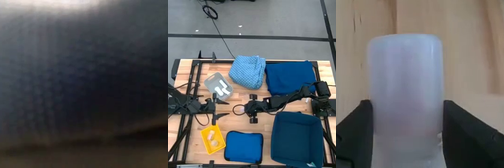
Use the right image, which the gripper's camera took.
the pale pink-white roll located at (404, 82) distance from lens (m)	0.099
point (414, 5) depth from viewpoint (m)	0.190
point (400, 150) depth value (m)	0.103
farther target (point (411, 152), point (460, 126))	point (411, 152)
